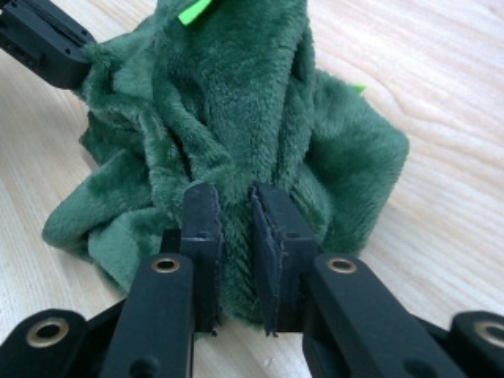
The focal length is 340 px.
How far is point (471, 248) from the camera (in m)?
0.142
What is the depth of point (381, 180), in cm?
11.8
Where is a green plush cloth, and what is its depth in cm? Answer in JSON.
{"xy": [218, 111], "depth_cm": 11.4}
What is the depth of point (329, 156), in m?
0.121
